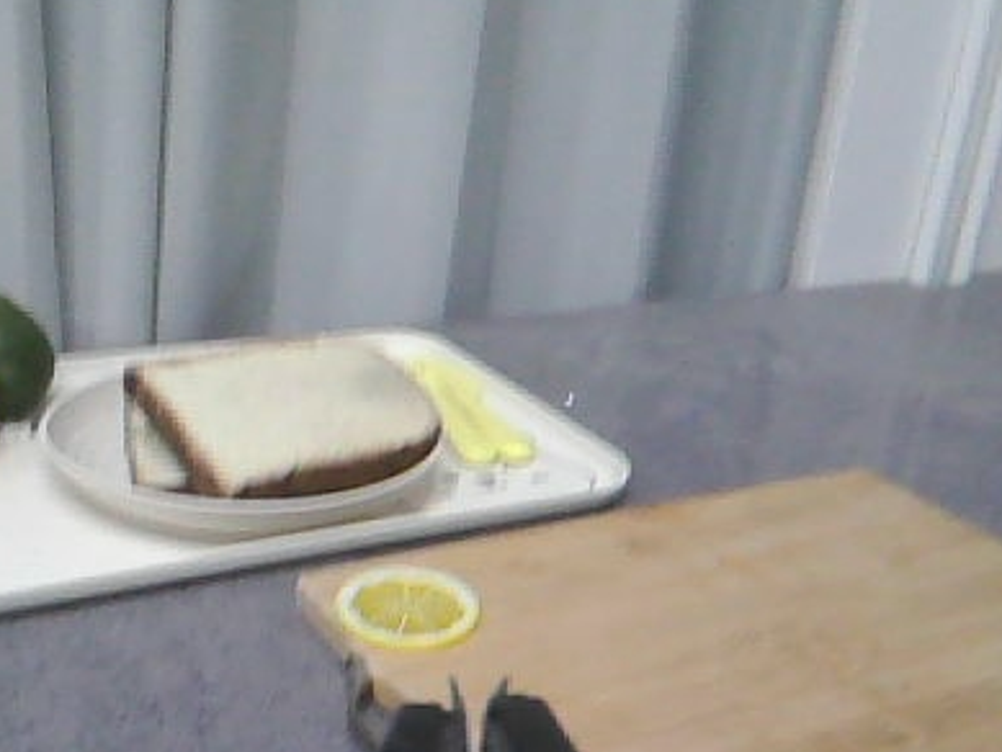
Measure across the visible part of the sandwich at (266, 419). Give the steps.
Physical span ≈ 14.9 cm
Endpoints: (128, 427), (434, 410)
Apparent span = √((434 − 128)² + (427 − 410)²) = 306 px
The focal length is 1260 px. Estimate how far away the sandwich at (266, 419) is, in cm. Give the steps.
Distance = focal length × physical span / apparent span = 1260 × 14.9 / 306 = 61.4 cm
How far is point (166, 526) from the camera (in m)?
0.568
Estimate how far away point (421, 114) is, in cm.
87.3
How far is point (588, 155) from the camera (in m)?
0.960
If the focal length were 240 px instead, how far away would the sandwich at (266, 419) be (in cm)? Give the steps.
Distance = focal length × physical span / apparent span = 240 × 14.9 / 306 = 11.7 cm
